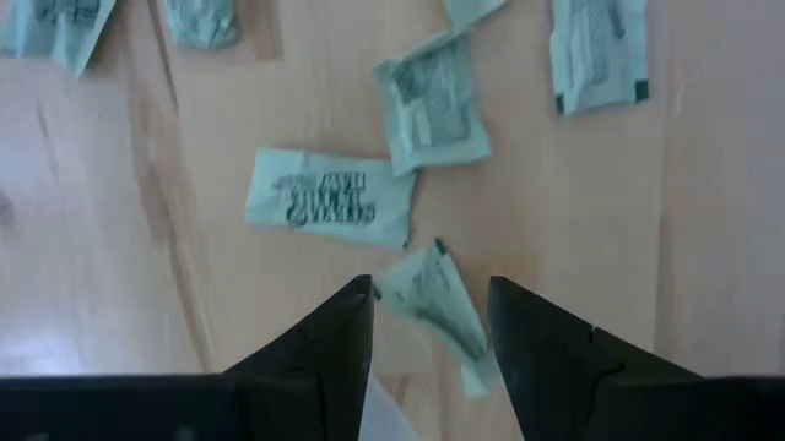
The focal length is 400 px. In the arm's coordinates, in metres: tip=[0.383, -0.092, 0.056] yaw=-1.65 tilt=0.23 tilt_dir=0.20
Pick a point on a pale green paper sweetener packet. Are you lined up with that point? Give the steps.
Pale green paper sweetener packet: pixel (320, 194)
Spot straight below the gripper: (430, 260)
Error right in the picture ≈ -0.040 m
Error up in the picture ≈ 0.025 m
Picture right, in the arm's axes = (cos(yaw), sin(yaw)) = (cos(-1.65), sin(-1.65)) = (-0.079, -0.997)
Picture up, in the arm's axes = (-sin(yaw), cos(yaw)) = (0.997, -0.079)
Move = error right * picture right + error up * picture up = -0.040 * (-0.079, -0.997) + 0.025 * (0.997, -0.079) = (0.028, 0.038) m
Target = tip + move = (0.383, -0.092) + (0.028, 0.038) = (0.411, -0.054) m
Distance to move = sqrt(0.028^2 + 0.038^2) = 0.047 m
Lined up (within 0.02 m)? 0.047 >= 0.02, so no
